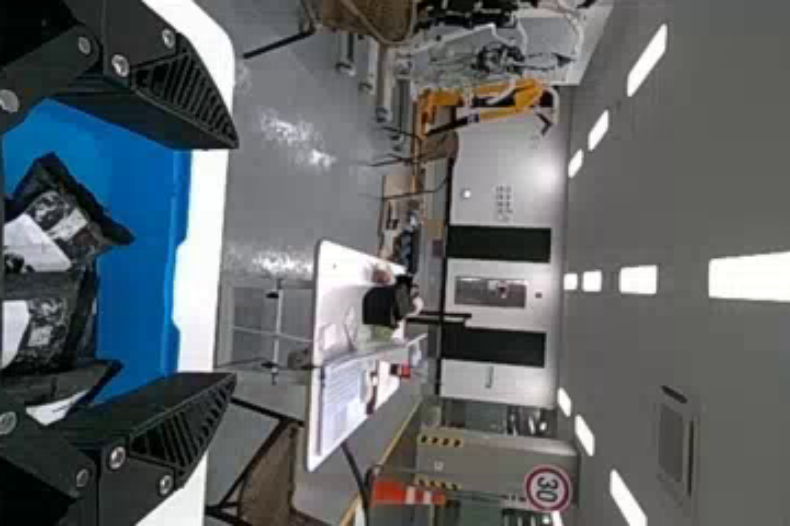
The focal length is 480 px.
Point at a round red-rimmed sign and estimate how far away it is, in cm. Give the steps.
Position in the image: (547, 487)
Edge pixels: (525, 489), (571, 489)
Size in pixels = 571 - 525 = 46 px
Actual size ≈ 45.4 cm
Distance = focal length * actual size / size in pixels = 480 * 45.4 / 46 = 473.7 cm
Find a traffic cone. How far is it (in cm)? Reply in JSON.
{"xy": [393, 494], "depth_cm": 467.2}
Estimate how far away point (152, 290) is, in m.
0.445
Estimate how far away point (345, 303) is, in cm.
143.8
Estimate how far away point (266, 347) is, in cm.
237.2
